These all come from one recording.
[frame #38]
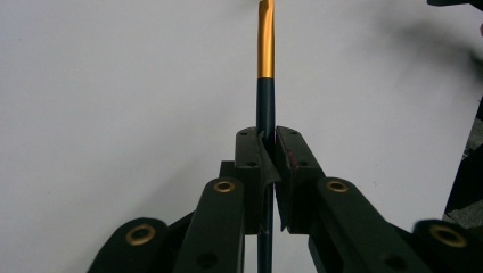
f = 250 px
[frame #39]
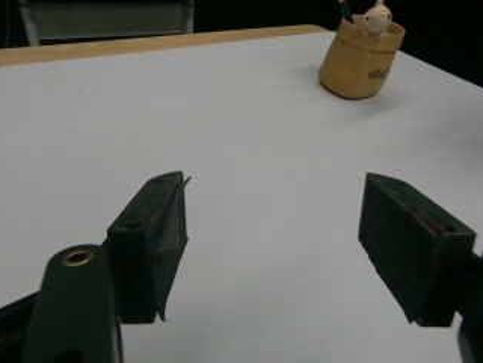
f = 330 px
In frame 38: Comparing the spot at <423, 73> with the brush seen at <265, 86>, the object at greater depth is the spot at <423, 73>.
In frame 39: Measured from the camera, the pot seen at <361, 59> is 36.7cm away.
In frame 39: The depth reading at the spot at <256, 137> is 31.1cm.
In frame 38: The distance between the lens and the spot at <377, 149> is 21.6cm.
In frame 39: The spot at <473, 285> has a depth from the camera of 6.4cm.
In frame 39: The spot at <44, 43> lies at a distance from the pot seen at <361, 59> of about 157.3cm.
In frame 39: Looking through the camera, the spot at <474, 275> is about 6.6cm away.
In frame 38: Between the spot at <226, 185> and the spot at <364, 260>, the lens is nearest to the spot at <364, 260>.
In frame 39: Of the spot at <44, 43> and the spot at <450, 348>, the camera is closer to the spot at <450, 348>.
